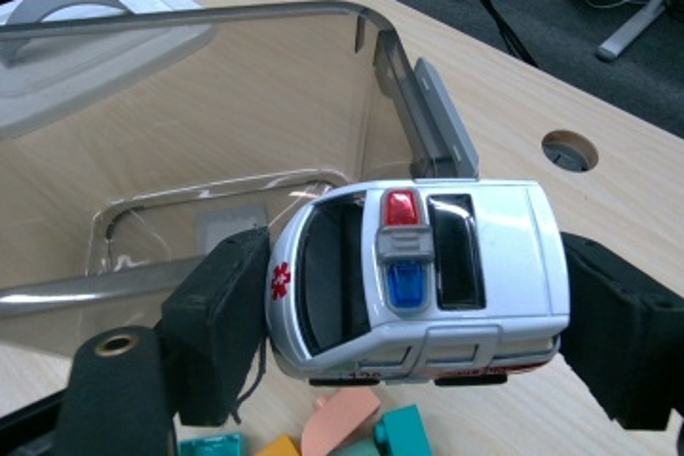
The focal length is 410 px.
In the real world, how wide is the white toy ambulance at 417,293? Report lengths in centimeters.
Around 4.0 centimeters, I'd say.

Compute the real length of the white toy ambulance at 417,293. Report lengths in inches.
Around 2.2 inches long.

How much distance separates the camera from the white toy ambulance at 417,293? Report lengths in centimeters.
The white toy ambulance at 417,293 sits about 7.1 centimeters away.

